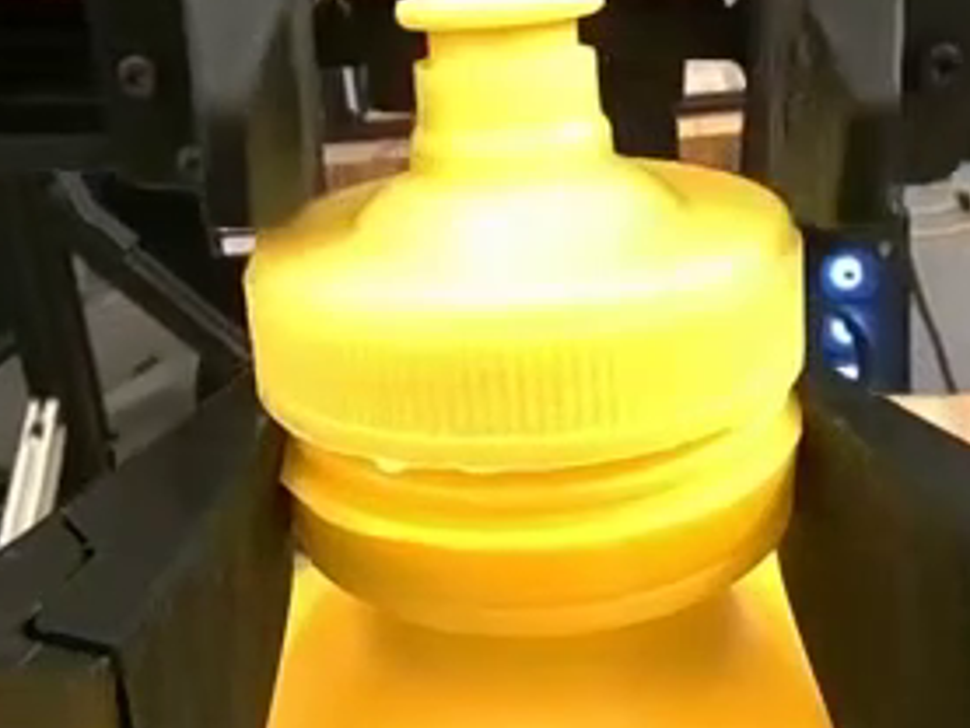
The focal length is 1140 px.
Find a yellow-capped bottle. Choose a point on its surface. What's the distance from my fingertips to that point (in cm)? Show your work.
Where the fingertips would meet: at (554, 426), depth: about 10.9 cm
Yellow-capped bottle: at (527, 306), depth: about 7.4 cm
Forward = object depth - fingertip depth = 7.4 - 10.9 = -3.5 cm
Right of the fingertips: about -0.5 cm
Down from the fingertips: about -1.4 cm
Total distance = sqrt(forward^2 + right^2 + down^2) = sqrt((-3.5)^2 + (-0.5)^2 + (-1.4)^2) = 3.8 cm
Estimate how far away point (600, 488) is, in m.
0.077
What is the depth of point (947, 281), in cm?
313.9
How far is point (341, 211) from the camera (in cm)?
9.2
